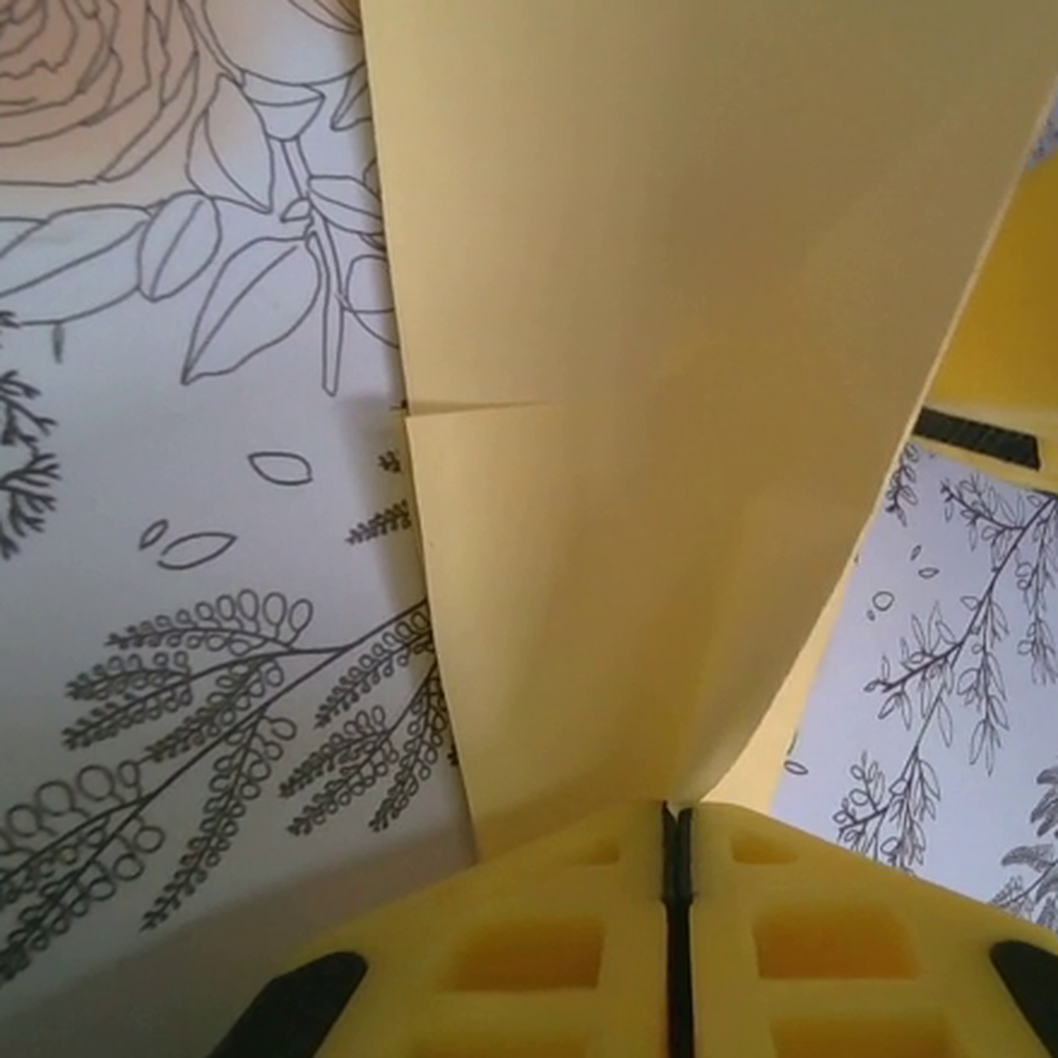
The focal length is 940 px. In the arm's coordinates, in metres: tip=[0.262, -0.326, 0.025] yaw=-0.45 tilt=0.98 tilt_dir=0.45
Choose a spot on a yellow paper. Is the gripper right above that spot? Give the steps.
Yellow paper: at (703, 164)
Spot straight below the gripper: (611, 838)
Offset right in the picture ≈ -0.007 m (measured in the arm's xy plane; from this camera angle, the point appears right of the landing spot)
Offset up in the picture ≈ 0.068 m
Picture right, in the arm's axes = (cos(yaw), sin(yaw)) = (cos(-0.45), sin(-0.45)) = (0.900, -0.435)
Picture up, in the arm's axes = (-sin(yaw), cos(yaw)) = (0.435, 0.900)
Move = offset right * picture right + offset up * picture up = -0.007 * (0.900, -0.435) + 0.068 * (0.435, 0.900) = (0.023, 0.064) m
Goal = tip + move = (0.262, -0.326) + (0.023, 0.064) = (0.285, -0.262) m
Length of the move = sqrt(0.023^2 + 0.064^2) = 0.068 m
Lined up (within 0.02 m)? 0.068 >= 0.02, so no
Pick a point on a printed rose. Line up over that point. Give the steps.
Printed rose: at (39, 42)
Spot straight below the gripper: (611, 838)
Offset right in the picture ≈ -0.062 m
Offset up in the picture ≈ 0.064 m
Picture right, in the arm's axes = (cos(yaw), sin(yaw)) = (cos(-0.45), sin(-0.45)) = (0.900, -0.435)
Picture up, in the arm's axes = (-sin(yaw), cos(yaw)) = (0.435, 0.900)
Move = offset right * picture right + offset up * picture up = -0.062 * (0.900, -0.435) + 0.064 * (0.435, 0.900) = (-0.028, 0.085) m
Goal = tip + move = (0.262, -0.326) + (-0.028, 0.085) = (0.234, -0.241) m
Length of the move = sqrt((-0.028)^2 + 0.085^2) = 0.089 m
Lined up already (within 0.02 m)? 0.089 >= 0.02, so no
